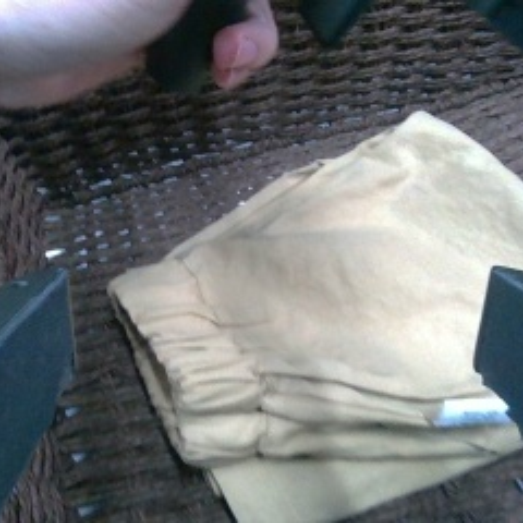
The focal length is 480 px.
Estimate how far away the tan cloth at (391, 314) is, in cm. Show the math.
Physical span ≈ 18.1 cm
Edges: (305, 168), (479, 463)
Span in pixels = √((479 - 305)² + (463 - 168)²) = 342 px
Depth = focal length · physical span / span in pixels = 480 · 18.1 / 342 = 25.4 cm
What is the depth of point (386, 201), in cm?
26.5
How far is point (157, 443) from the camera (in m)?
0.216
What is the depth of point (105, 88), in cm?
26.7
